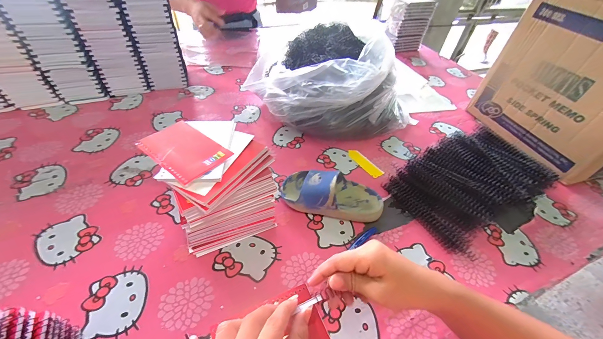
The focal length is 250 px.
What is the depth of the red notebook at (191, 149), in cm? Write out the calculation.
Opposite edges: (151, 159), (233, 121)
Physical size ≈ 13.1 cm
Size in pixels = √((233 − 151)² + (159 − 121)²) = 90 px
Distance from the camera = focal length × physical size ÷ size in pixels = 250 × 13.1 ÷ 90 = 36.4 cm
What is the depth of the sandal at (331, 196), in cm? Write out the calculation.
Opposite edges: (280, 187), (383, 205)
Physical size ≈ 18.4 cm
Size in pixels = √((383 − 280)² + (205 − 187)²) = 105 px
Distance from the camera = focal length × physical size ÷ size in pixels = 250 × 18.4 ÷ 105 = 43.8 cm
